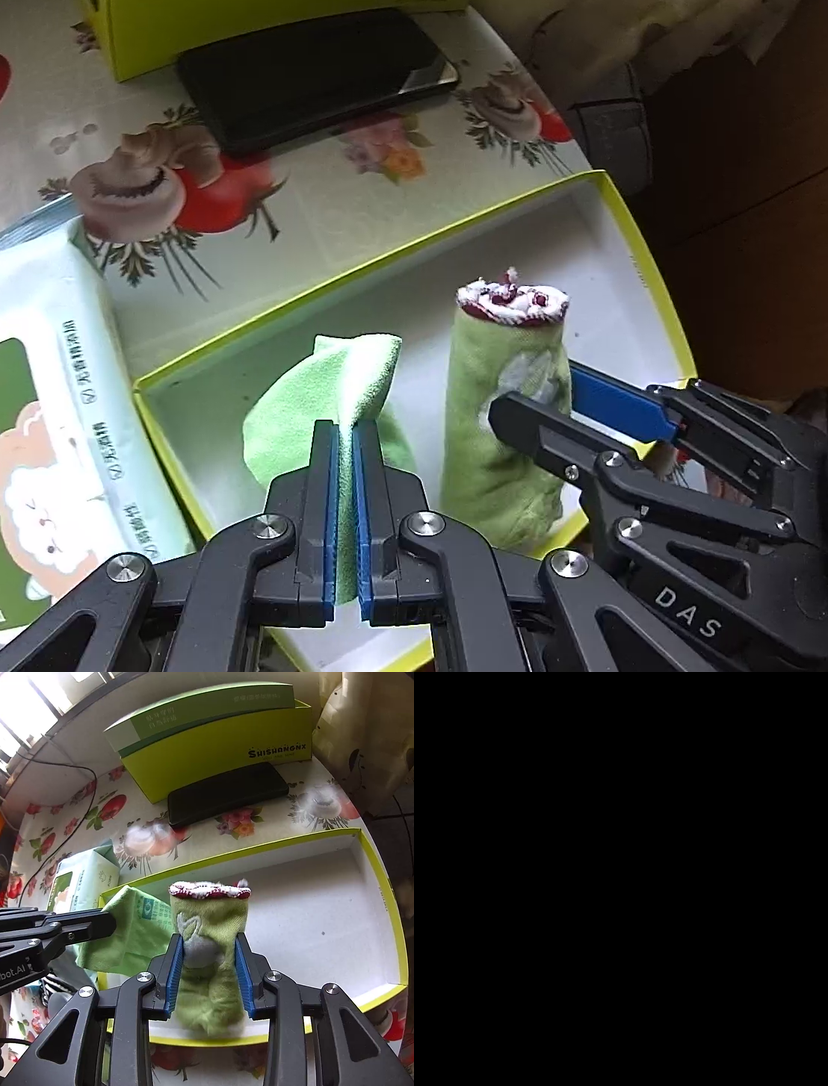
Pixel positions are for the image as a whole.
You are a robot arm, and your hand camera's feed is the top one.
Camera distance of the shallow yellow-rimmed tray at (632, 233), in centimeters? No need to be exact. 27
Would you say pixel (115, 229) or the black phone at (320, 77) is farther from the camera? black phone at (320, 77)
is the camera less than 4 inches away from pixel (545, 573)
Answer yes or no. yes
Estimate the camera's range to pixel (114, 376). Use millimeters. 113
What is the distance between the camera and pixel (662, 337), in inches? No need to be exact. 11
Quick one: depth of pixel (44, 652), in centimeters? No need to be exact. 4
